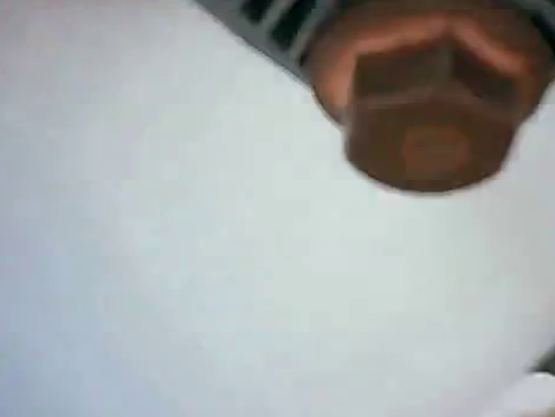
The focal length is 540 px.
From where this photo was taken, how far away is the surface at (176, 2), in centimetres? Roughly 12.6 cm.
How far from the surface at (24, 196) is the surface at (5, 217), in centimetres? It's about 0.9 cm.
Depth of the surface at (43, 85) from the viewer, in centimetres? I'd estimate 13.5 cm.
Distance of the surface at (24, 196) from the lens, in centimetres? I'd estimate 14.6 cm.
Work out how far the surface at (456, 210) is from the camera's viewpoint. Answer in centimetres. 14.3 cm from the camera.
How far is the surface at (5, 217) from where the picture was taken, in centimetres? Close to 14.9 cm.
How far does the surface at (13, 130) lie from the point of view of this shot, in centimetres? Looks like 14.0 cm.
